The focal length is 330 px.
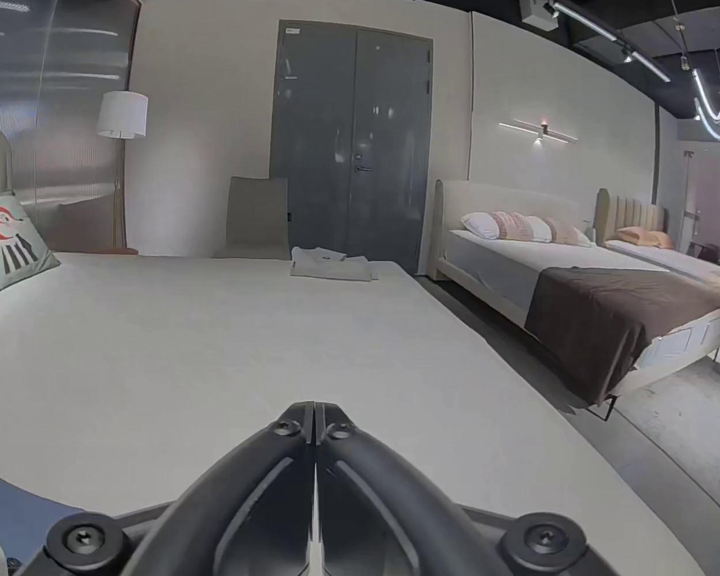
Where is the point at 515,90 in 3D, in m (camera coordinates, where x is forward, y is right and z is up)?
(2.835, 1.712, 2.022)

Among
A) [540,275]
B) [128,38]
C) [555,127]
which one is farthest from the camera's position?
[555,127]

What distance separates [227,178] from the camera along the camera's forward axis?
2.571m

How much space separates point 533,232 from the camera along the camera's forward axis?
8.809 feet

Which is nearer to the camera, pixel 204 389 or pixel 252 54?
pixel 204 389

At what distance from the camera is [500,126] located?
2.921 m

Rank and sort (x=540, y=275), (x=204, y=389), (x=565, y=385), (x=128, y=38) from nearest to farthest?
1. (x=204, y=389)
2. (x=565, y=385)
3. (x=540, y=275)
4. (x=128, y=38)

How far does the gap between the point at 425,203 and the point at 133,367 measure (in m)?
2.931

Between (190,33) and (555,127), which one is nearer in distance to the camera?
(190,33)

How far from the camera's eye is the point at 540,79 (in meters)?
2.844

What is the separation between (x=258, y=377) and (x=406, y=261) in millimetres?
2785

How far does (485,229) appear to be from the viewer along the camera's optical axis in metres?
2.604

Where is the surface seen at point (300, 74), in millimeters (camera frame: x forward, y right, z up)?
(2437, -485, 1853)

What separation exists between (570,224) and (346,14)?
3.138 m

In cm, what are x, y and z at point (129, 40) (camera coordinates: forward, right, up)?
(188.0, -203.5, 223.2)

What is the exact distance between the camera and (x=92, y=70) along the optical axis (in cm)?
152.1

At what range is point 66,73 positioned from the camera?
1251 mm

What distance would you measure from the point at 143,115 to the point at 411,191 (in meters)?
2.372

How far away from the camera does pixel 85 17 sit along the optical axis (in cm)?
120.2

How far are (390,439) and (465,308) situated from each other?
7.073 feet

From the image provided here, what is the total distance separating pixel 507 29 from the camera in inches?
102.58

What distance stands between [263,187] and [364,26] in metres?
1.951

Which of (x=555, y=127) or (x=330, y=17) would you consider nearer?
(x=330, y=17)
